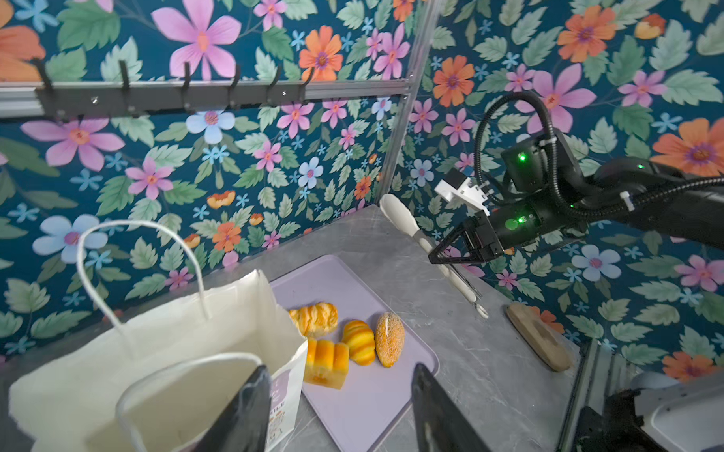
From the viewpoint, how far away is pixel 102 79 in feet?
1.131

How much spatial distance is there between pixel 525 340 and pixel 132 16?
0.947 m

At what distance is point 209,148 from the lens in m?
0.504

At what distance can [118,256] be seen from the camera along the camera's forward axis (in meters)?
0.472

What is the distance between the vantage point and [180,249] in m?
0.557

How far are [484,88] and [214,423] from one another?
832 millimetres

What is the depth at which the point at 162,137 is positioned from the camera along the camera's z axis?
43.6 cm

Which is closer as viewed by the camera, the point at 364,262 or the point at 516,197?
the point at 516,197

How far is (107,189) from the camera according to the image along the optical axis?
1.351 feet

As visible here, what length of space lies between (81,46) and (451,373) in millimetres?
794

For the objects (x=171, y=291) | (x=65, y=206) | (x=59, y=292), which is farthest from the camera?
(x=171, y=291)

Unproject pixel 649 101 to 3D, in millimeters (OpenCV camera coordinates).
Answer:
(524, -214, 530)

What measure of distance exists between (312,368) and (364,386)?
0.119 metres

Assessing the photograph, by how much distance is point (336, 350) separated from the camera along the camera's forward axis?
0.474 meters

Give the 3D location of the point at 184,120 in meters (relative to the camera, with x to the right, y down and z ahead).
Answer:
(-0.316, -0.176, 0.449)

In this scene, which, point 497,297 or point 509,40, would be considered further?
point 497,297

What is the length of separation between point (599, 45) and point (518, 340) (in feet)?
1.993

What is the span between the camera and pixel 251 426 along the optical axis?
0.234ft

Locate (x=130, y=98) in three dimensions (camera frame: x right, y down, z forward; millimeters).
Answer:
(-328, -170, 350)

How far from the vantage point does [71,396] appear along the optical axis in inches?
8.72

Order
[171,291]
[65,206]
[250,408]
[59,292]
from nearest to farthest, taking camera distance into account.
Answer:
[250,408]
[65,206]
[59,292]
[171,291]

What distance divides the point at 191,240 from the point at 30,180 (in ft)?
0.854

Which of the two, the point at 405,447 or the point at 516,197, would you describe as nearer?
the point at 516,197
